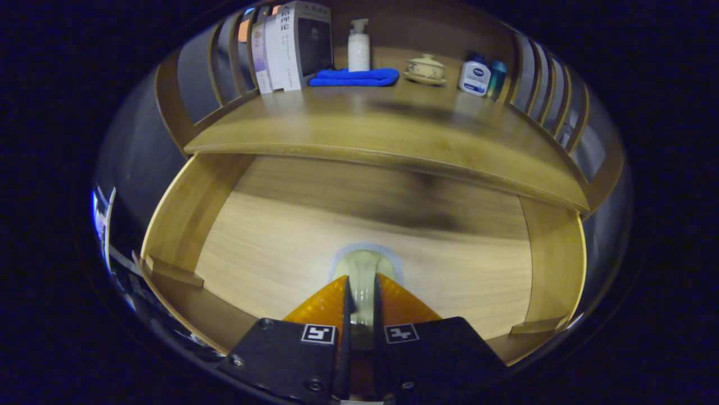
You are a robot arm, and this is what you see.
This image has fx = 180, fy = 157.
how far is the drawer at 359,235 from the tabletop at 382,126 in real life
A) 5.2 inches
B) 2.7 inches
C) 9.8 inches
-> A
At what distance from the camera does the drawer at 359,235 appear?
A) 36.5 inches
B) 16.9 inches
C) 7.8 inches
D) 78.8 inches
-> C
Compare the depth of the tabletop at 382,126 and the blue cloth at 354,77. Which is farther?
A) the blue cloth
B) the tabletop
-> A
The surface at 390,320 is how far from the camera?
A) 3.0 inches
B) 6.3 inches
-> A
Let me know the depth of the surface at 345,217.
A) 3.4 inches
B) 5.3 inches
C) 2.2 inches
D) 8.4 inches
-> D
